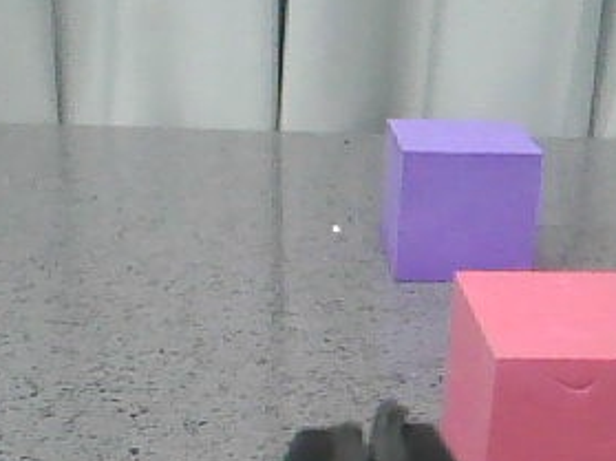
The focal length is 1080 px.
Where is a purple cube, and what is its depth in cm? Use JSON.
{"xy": [462, 175], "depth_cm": 45.7}
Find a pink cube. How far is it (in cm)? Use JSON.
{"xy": [586, 382], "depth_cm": 27.1}
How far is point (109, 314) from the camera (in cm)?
43.2
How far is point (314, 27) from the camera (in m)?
0.705
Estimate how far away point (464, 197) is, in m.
0.461
